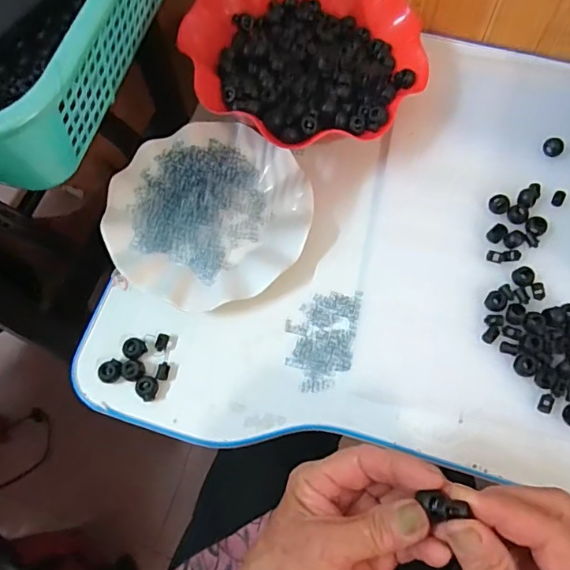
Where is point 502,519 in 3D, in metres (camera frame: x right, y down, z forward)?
(0.105, 0.113, 0.236)

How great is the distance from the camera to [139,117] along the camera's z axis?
0.66 metres

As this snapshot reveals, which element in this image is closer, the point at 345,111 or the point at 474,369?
the point at 474,369

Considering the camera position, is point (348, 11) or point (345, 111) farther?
point (348, 11)

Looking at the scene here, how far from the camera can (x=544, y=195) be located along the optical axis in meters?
0.45

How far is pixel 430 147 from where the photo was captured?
47.4 centimetres

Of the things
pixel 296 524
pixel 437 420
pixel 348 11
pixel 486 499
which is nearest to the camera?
pixel 486 499

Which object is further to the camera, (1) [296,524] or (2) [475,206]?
(2) [475,206]

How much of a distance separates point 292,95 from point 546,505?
1.180 feet

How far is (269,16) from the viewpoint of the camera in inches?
19.90

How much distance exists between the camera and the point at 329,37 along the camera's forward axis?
0.49 metres

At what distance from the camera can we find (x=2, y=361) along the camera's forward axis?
3.746ft

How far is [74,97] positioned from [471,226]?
33.4 cm

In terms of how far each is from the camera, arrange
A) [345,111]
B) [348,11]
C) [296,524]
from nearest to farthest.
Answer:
[296,524], [345,111], [348,11]

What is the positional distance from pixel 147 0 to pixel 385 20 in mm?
235

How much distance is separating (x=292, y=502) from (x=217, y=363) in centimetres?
15.5

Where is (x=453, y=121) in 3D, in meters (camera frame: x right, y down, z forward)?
(0.165, -0.160, 0.480)

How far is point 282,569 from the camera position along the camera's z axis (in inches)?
10.22

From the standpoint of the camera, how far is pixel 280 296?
433 mm

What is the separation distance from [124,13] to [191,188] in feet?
0.48

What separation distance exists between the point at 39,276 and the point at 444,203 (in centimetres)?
70.8

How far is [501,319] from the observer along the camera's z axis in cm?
40.3

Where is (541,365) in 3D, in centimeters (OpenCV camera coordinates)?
(20.2, 6.3, 38.5)
